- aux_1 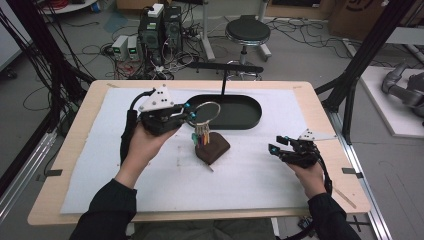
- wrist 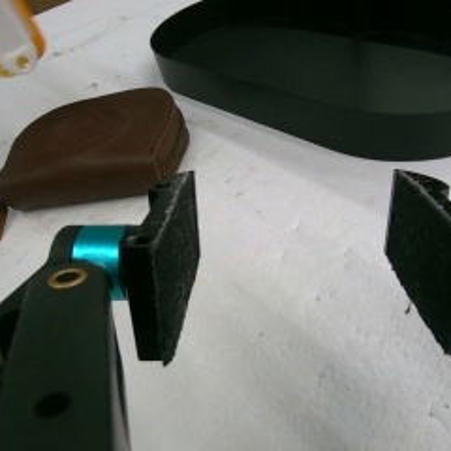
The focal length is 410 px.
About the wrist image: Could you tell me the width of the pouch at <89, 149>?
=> 10.9cm
